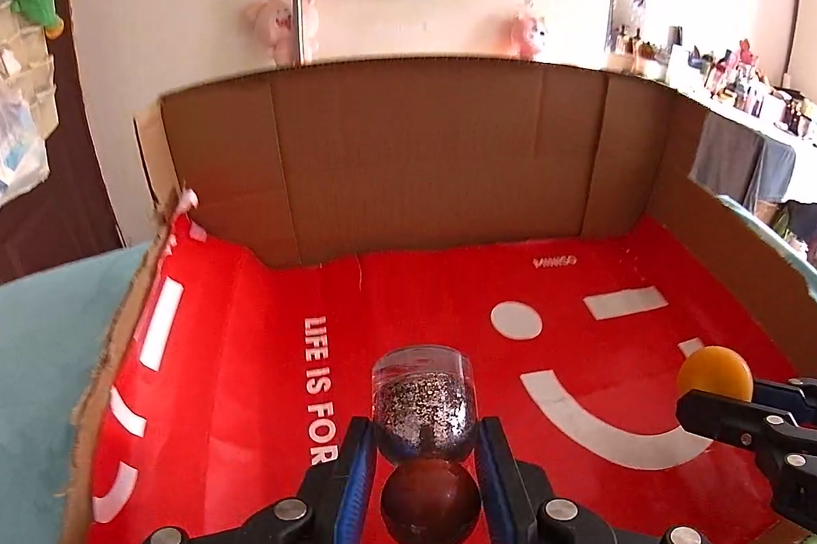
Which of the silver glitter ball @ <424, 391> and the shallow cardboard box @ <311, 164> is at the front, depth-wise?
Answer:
silver glitter ball
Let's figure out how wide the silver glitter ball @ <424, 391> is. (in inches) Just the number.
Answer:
1.1
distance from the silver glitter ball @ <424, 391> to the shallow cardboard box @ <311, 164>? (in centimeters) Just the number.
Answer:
18.1
